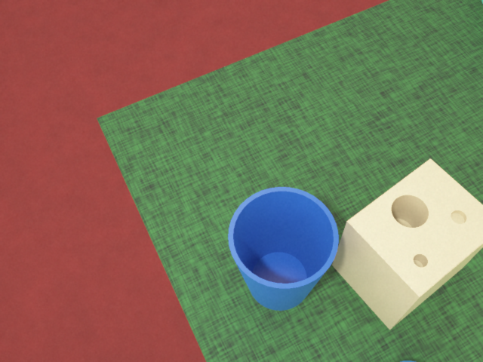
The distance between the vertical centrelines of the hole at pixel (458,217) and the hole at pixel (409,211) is 3.0 cm.
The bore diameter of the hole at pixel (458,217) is 0.9 cm.
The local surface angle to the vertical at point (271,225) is 7 deg.
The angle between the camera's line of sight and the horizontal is 60 deg.
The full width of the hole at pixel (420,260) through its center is 0.8 cm.
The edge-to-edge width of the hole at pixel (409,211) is 2.3 cm.
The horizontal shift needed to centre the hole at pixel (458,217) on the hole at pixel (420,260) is 4.0 cm.
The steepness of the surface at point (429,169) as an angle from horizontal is 0 deg.
